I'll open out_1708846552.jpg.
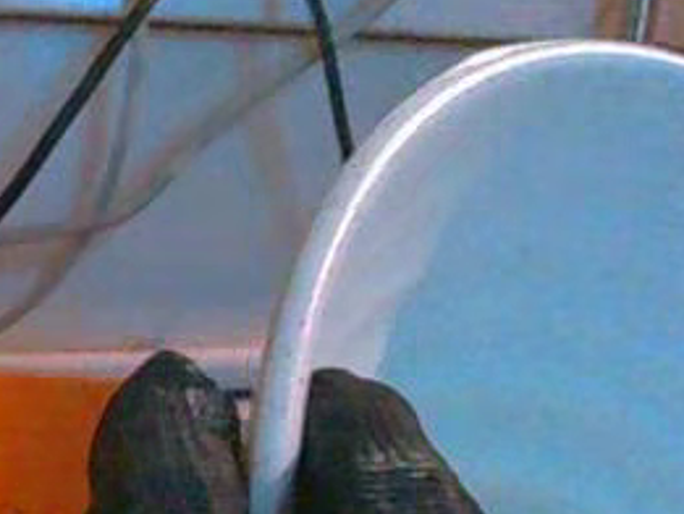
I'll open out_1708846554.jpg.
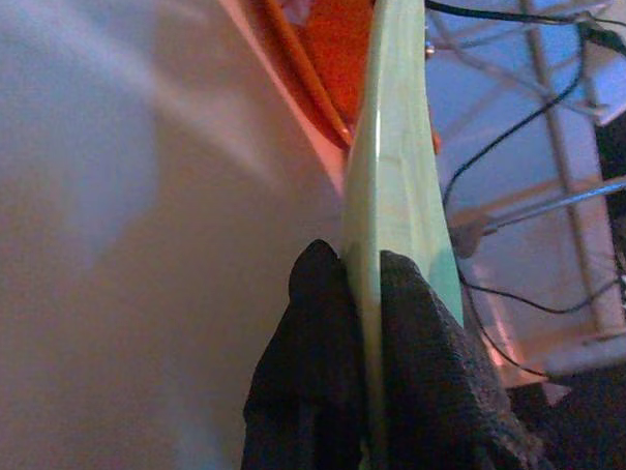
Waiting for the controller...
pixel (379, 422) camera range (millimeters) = 63
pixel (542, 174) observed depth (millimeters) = 562
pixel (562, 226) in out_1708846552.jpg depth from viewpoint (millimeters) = 151
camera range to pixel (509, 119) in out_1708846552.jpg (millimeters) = 129
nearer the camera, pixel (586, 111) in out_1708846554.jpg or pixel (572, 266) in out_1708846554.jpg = pixel (586, 111) in out_1708846554.jpg
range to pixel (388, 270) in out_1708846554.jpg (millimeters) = 73
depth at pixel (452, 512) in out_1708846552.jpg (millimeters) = 70
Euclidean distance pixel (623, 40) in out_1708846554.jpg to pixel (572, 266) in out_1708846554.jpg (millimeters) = 362
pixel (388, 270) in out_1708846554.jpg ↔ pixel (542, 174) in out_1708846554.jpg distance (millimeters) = 581
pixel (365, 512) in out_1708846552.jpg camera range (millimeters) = 71
